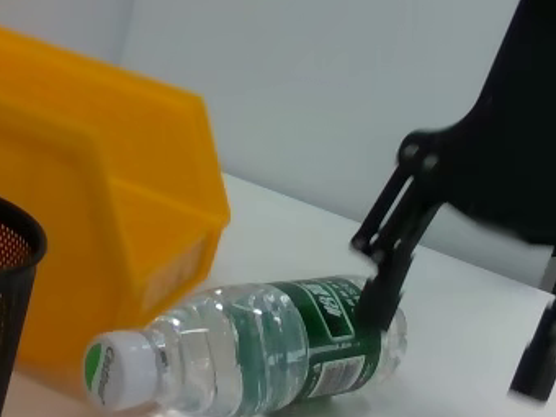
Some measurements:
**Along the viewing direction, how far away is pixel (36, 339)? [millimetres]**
454 millimetres.

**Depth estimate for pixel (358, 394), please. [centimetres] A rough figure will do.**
54 centimetres.

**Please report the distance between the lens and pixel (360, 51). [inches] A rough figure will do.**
32 inches.

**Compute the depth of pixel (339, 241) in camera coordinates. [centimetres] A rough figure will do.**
78 centimetres.

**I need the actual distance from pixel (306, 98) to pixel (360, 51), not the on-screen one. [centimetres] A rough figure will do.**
6 centimetres.

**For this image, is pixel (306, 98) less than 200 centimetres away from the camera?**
Yes.

